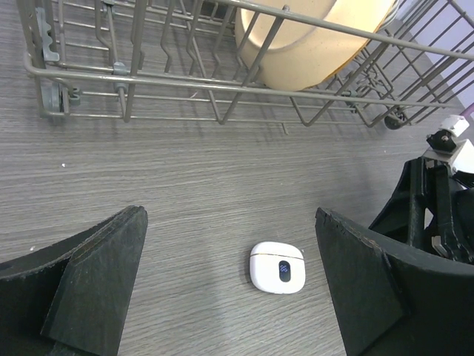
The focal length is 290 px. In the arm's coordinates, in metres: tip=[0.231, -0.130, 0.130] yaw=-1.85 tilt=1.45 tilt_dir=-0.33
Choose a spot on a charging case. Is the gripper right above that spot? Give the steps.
Charging case: pixel (277, 262)
Where the gripper would land: (178, 271)
Offset right in the picture ≈ 0.080 m
Offset up in the picture ≈ 0.010 m
Picture right, in the arm's axes = (cos(yaw), sin(yaw)) = (cos(-1.85), sin(-1.85)) = (-0.276, -0.961)
Picture up, in the arm's axes = (-sin(yaw), cos(yaw)) = (0.961, -0.276)
Move = offset right × picture right + offset up × picture up = 0.080 × (-0.276, -0.961) + 0.010 × (0.961, -0.276) = (-0.012, -0.080) m
Goal = tip + move = (0.231, -0.130) + (-0.012, -0.080) = (0.219, -0.210) m
Distance to move = √((-0.012)² + (-0.080)²) = 0.081 m
Lined up (within 0.02 m)? 0.081 ≥ 0.02, so no
